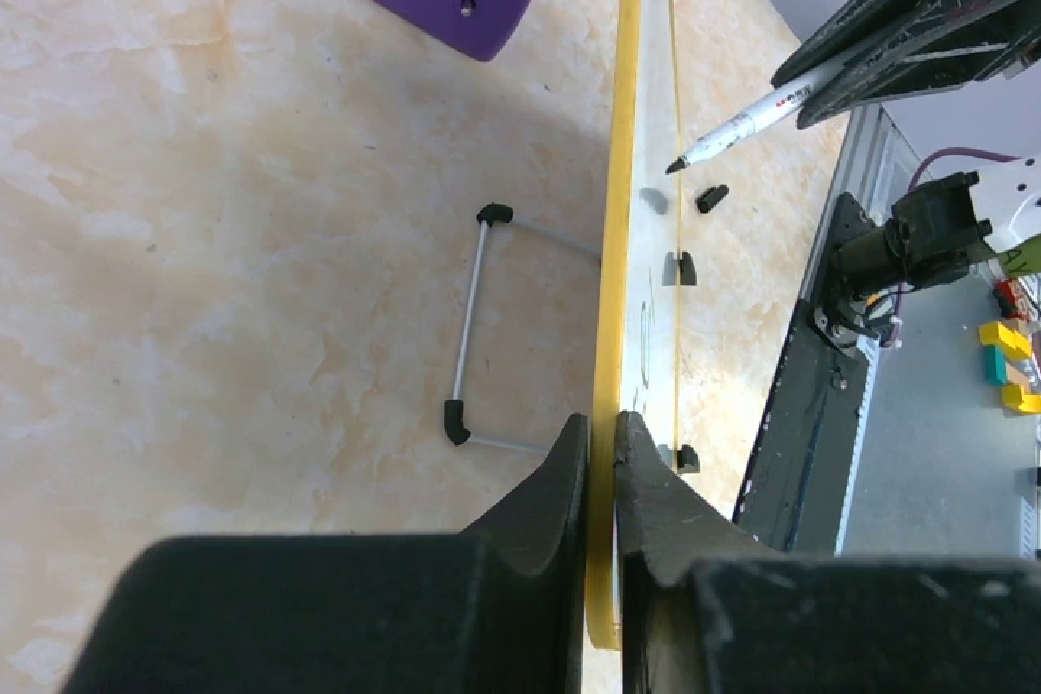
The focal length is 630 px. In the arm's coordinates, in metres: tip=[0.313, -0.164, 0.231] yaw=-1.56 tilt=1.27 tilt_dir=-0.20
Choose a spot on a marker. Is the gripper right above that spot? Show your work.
Marker: pixel (740, 126)
Going straight down, the gripper lands at: (363, 499)
Error right in the image ~ 0.058 m
Error up in the image ~ 0.115 m
Image right, in the arm's axes = (cos(yaw), sin(yaw)) = (cos(-1.56), sin(-1.56)) = (0.011, -1.000)
Image up, in the arm's axes = (-sin(yaw), cos(yaw)) = (1.000, 0.011)
Move = error right * image right + error up * image up = 0.058 * (0.011, -1.000) + 0.115 * (1.000, 0.011) = (0.116, -0.057) m
New position = tip + move = (0.313, -0.164) + (0.116, -0.057) = (0.429, -0.221) m
Length of the move = sqrt(0.116**2 + (-0.057)**2) = 0.129 m
Lined up (within 0.02 m)? 0.129 >= 0.02, so no
